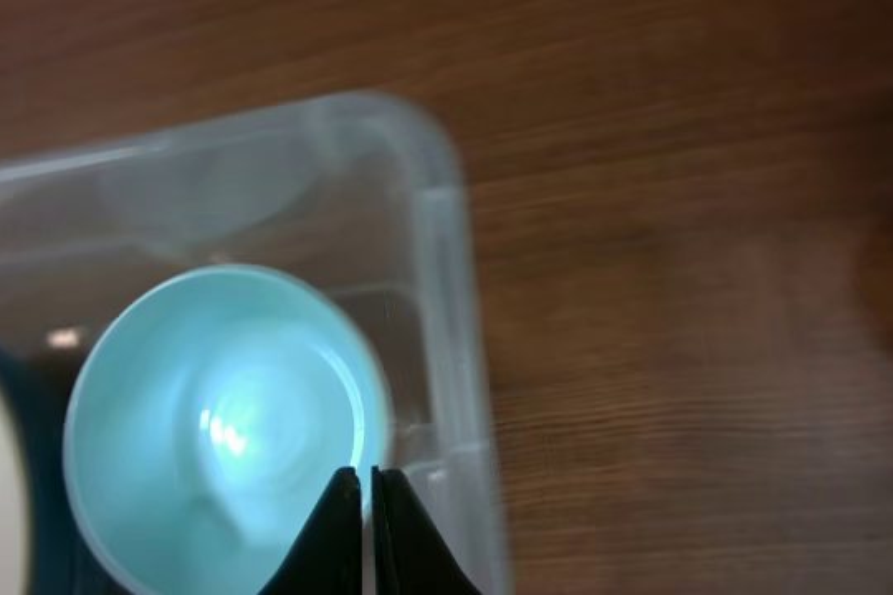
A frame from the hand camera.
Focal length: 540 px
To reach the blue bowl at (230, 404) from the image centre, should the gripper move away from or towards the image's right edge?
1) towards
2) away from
2
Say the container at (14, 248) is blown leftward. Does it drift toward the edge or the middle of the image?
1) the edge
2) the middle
1
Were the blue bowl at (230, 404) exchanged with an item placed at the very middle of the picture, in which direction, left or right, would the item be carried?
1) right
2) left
2
